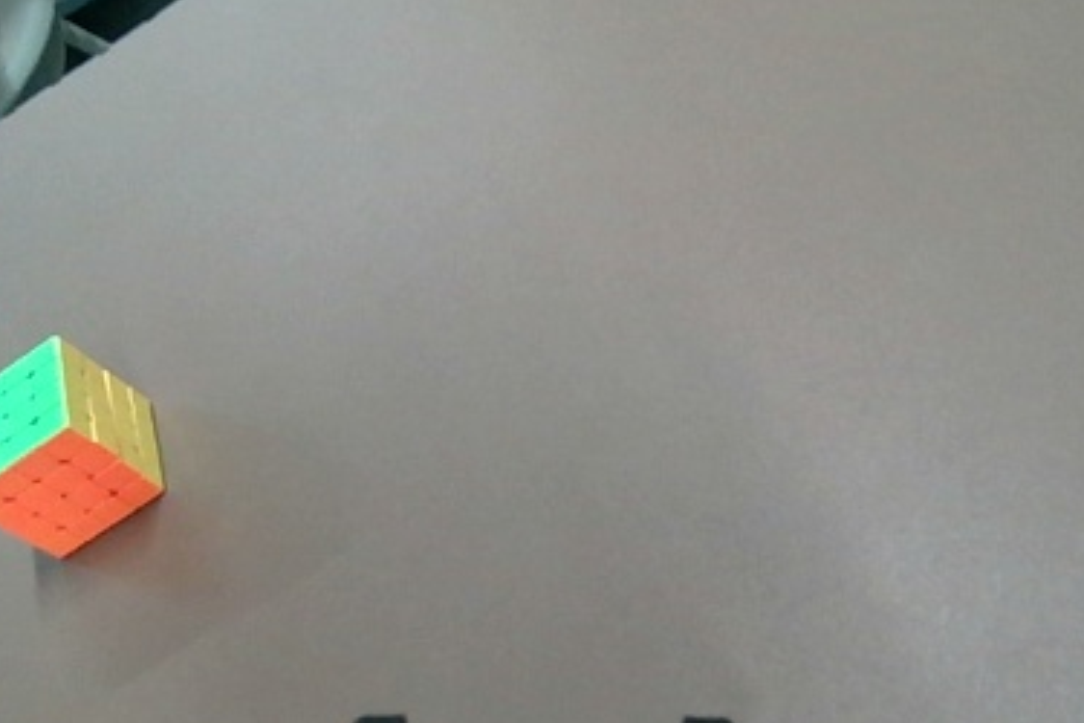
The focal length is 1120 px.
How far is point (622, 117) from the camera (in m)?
0.505
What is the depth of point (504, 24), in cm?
57.8
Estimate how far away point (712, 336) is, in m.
0.423
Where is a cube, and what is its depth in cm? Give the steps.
Position in the image: (56, 455)
Edges: (0, 374), (105, 530)
Size in pixels = √((105 - 0)² + (530 - 374)²) = 188 px
Actual size ≈ 8.1 cm
Distance from the camera = focal length · actual size / size in pixels = 1120 · 8.1 / 188 = 48.3 cm
